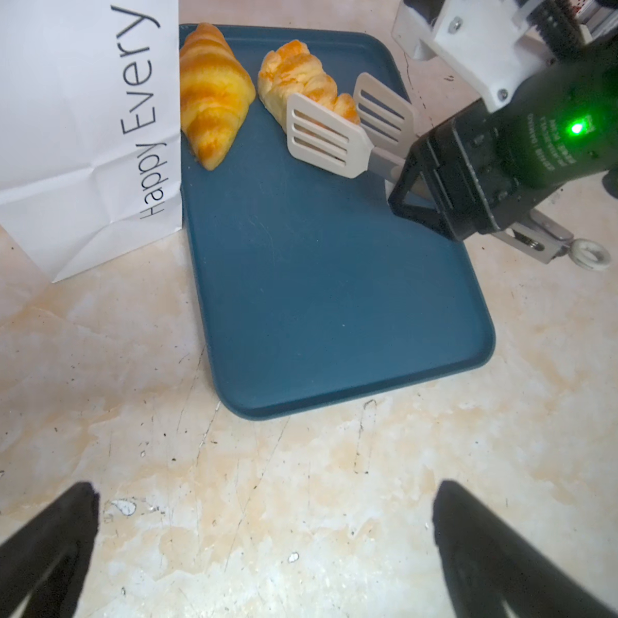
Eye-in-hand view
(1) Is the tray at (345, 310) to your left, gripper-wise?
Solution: No.
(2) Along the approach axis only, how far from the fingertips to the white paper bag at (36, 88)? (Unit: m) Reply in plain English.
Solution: In the gripper's forward direction, the gap from the tips to the white paper bag at (36, 88) measures 0.105 m.
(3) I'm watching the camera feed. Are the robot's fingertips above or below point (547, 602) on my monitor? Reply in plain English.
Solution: In the image, the robot's fingertips are above point (547, 602).
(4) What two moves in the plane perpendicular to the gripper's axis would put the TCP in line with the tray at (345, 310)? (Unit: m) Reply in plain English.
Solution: To center the tray at (345, 310) on the tool axis, the gripper moves 0.075 m to the right and 0.057 m down.
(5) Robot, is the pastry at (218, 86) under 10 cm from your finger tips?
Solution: No.
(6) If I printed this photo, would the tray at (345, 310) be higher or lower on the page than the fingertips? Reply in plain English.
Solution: The tray at (345, 310) is higher in the photo.
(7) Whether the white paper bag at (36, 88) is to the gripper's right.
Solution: No.
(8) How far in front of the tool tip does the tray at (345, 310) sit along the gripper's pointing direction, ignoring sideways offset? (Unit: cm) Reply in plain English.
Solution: Projected onto the approach axis, the distance from the fingertips to the tray at (345, 310) comes to 21.6 cm.
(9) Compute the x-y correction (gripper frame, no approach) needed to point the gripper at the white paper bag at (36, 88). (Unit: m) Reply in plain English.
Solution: To center the white paper bag at (36, 88) on the tool axis, the gripper moves 0.093 m to the left and 0.098 m up.
